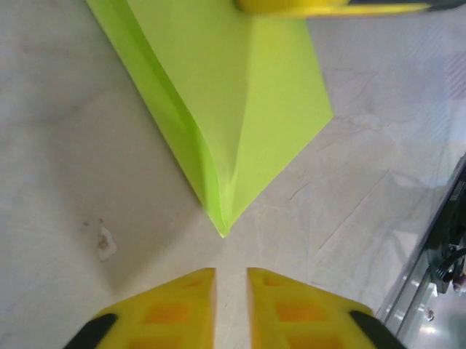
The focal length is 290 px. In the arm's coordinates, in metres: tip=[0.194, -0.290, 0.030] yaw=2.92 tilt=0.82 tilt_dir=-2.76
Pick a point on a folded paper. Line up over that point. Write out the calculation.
Folded paper: pixel (247, 109)
Going straight down, the gripper lands at: (203, 271)
Offset right in the picture: about 0.020 m
Offset up in the picture: about 0.060 m
Picture right, in the arm's axes = (cos(yaw), sin(yaw)) = (cos(2.92), sin(2.92)) = (-0.976, 0.220)
Picture up, in the arm's axes = (-sin(yaw), cos(yaw)) = (-0.220, -0.976)
Move = offset right * picture right + offset up * picture up = 0.020 * (-0.976, 0.220) + 0.060 * (-0.220, -0.976) = (-0.033, -0.054) m
Goal = tip + move = (0.194, -0.290) + (-0.033, -0.054) = (0.161, -0.344) m
Distance to move = sqrt((-0.033)^2 + (-0.054)^2) = 0.063 m
Lined up before the move (within 0.02 m)? 0.063 >= 0.02, so no
